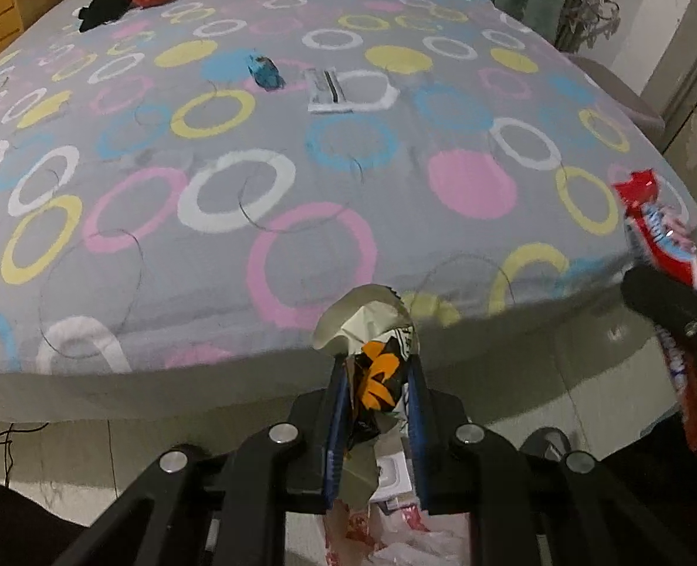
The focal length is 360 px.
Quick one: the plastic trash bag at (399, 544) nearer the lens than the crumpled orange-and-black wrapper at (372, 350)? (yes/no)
no
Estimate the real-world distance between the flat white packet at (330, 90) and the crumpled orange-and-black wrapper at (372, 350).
Around 37.0 cm, point to point.
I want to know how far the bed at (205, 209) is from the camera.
About 28.4 cm.
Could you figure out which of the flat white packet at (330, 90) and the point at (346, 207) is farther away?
The flat white packet at (330, 90) lies farther out.
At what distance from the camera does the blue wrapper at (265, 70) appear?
38.3 cm.
